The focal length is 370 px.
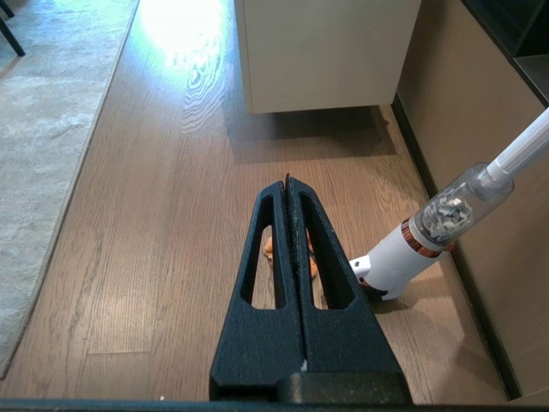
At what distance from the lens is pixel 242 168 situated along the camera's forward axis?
0.976 m

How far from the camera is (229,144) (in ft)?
3.387

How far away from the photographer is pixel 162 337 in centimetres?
70.6

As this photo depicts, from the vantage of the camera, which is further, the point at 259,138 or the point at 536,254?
the point at 259,138

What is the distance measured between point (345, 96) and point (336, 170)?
187 mm

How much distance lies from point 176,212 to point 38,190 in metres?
0.390

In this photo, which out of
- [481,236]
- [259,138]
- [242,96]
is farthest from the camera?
[242,96]

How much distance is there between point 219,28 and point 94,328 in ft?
3.925

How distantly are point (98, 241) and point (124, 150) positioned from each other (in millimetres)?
303

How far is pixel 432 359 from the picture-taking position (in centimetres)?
68.0

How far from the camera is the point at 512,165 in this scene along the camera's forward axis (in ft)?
1.592

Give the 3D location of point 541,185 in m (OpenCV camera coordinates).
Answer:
(0.388, -0.030, 0.552)

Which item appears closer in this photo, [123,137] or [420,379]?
[420,379]

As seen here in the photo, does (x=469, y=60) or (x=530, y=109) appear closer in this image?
(x=530, y=109)

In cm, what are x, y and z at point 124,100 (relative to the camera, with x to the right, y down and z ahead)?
(-49.1, -34.2, 116.2)

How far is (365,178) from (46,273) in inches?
31.20

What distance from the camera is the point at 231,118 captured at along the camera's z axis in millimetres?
1101

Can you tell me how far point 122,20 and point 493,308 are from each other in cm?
162.4

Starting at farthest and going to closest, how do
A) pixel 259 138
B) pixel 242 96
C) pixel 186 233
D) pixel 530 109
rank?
pixel 242 96 > pixel 259 138 > pixel 186 233 > pixel 530 109

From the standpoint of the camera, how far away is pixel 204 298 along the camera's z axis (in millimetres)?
754

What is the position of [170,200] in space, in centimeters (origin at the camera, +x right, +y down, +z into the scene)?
(-26.5, -1.3, 91.3)

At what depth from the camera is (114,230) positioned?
86.0cm

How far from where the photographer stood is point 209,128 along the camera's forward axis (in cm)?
107.4
